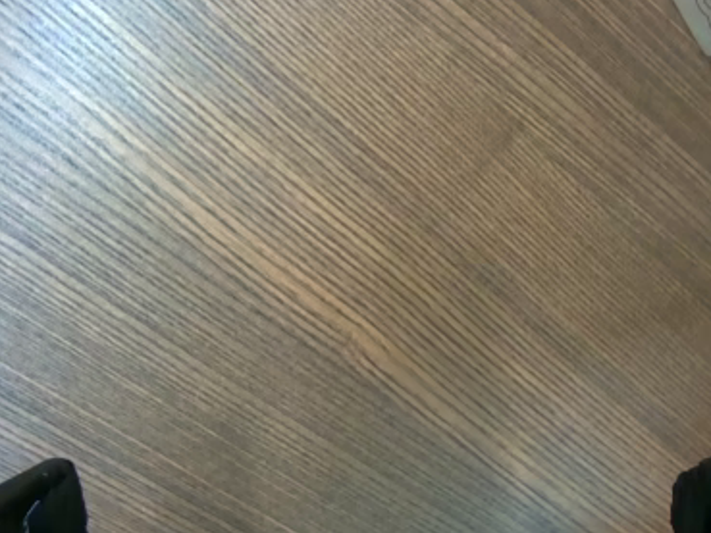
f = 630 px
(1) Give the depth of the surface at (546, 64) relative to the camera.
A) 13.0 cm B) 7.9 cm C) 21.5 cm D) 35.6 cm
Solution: C
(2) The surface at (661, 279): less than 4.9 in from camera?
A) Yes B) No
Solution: B
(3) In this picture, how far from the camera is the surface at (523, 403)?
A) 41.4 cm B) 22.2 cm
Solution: B
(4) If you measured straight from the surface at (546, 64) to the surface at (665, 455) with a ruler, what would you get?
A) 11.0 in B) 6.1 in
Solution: B
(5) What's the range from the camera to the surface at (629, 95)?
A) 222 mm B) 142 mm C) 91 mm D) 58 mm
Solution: A
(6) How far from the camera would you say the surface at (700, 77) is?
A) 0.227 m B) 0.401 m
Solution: A
